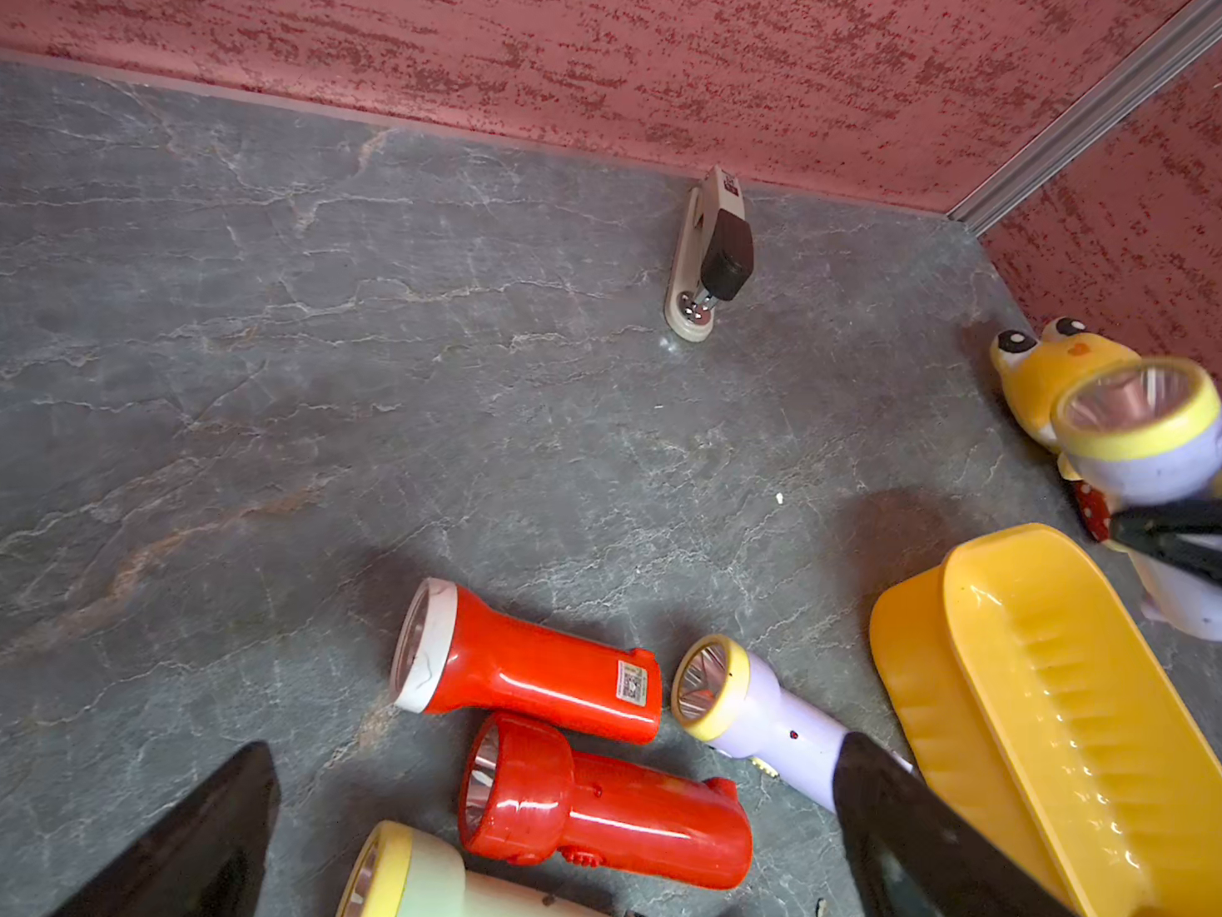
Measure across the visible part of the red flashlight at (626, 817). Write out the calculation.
Physical size ≈ 12.2 cm
Edges: (465, 777), (751, 848)
Size in the image = √((751 − 465)² + (848 − 777)²) = 295 px
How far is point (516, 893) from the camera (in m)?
0.201
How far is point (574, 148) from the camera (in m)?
0.447
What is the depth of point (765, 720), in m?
0.253
